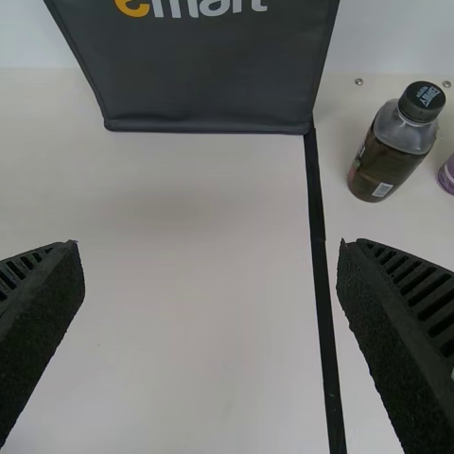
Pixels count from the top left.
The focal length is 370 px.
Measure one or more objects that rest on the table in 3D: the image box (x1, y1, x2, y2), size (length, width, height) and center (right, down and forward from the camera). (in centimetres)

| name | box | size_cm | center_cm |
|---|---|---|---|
| brown plastic bottle | [348, 81, 445, 202] | [6.4, 4.7, 16.9] | [18.6, -8.4, 42.4] |

